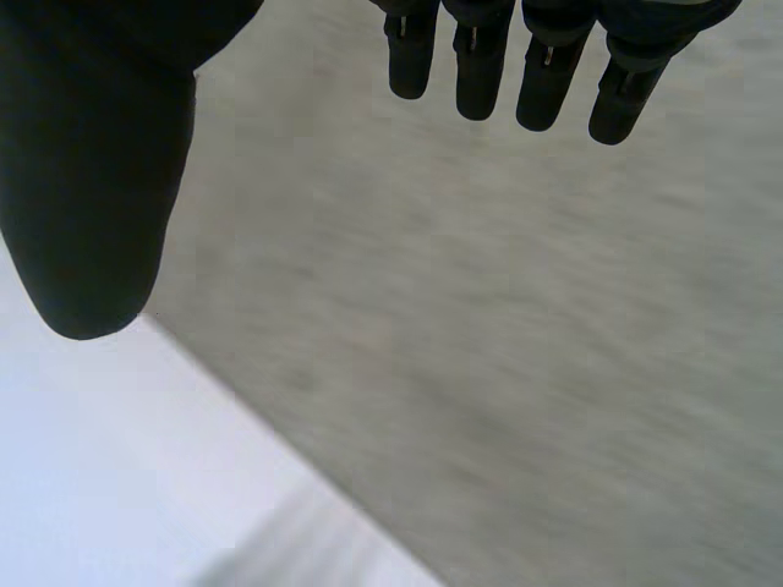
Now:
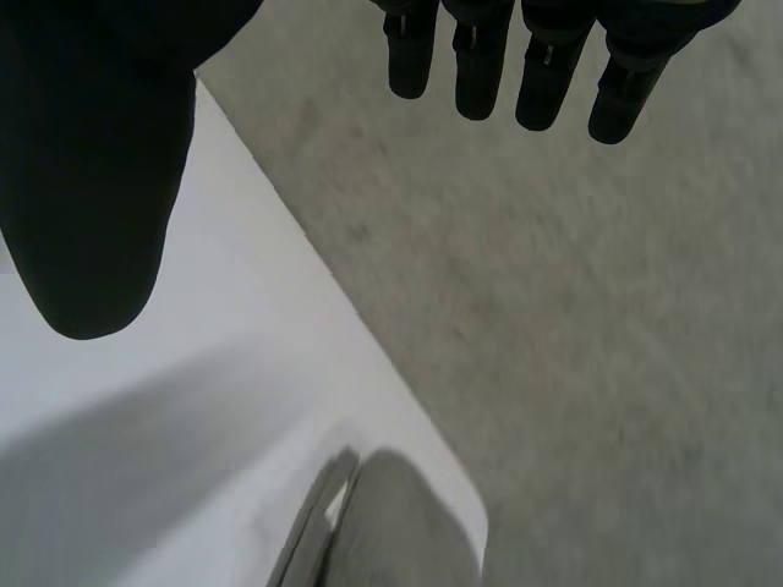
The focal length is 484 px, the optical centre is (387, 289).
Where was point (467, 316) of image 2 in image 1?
[459, 444]
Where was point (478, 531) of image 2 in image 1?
out of view
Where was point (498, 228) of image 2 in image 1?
[459, 322]
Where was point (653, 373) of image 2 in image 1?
[728, 452]
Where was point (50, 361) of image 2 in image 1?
out of view
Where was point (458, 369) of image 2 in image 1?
[470, 520]
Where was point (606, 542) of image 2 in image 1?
out of view
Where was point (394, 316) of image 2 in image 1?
[367, 471]
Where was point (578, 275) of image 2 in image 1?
[578, 352]
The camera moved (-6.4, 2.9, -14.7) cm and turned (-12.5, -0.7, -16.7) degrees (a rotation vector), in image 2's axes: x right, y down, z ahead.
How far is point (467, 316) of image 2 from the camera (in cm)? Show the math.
Match in image 1: (459, 444)
Lens distortion: small
With the camera's turn undone = (459, 444) rotated by (12.5, 0.7, 16.7) degrees = (431, 349)
Parallax in x = 431 - 467 = -36 px
Pixels from centre = 431 - 387 = 44 px
Depth = (focal length · move right - pixels from centre · move ahead) / parallax = (484 · (-6.4) - 44 · (-14.7)) / (-36) = (-3097.6 - (-646.8)) / (-36) = -2450.8 / (-36) = 68.1 cm
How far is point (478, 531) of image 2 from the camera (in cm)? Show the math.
Match in image 1: out of view, so can't triangulate
Depth by eye ≈ 63.0 cm
